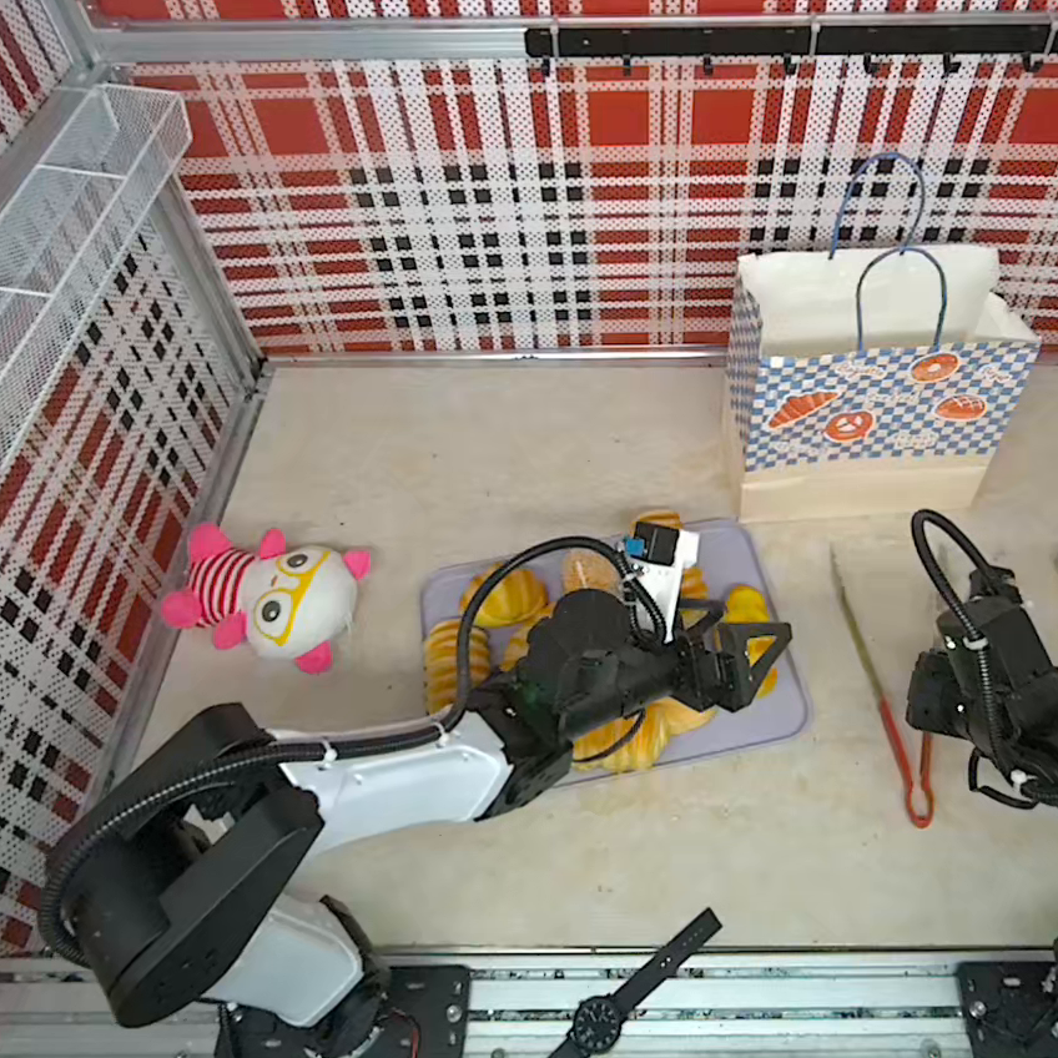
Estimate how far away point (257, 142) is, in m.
1.02
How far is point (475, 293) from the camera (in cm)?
121.7
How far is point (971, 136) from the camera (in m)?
1.03
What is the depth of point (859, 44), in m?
0.90
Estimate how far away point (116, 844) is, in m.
0.45
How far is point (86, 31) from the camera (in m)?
0.89
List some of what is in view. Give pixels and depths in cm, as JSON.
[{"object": "aluminium base rail", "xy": [724, 1051], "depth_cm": 74.0}, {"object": "black wristwatch", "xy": [599, 1023], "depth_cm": 74.1}, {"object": "pink striped plush toy", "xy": [277, 598], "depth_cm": 91.7}, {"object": "blue checkered paper bag", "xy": [873, 369], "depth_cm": 88.8}, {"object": "black hook rail", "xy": [705, 44], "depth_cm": 89.9}]
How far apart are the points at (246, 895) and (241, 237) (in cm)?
88.8
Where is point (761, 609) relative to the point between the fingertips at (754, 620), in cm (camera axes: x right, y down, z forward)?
2.9, 2.1, 17.3
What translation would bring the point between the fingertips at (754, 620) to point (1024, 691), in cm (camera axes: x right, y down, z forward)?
17.3, 2.1, -15.3
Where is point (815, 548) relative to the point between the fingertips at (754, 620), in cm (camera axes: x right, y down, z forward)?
9.5, -3.9, 22.0
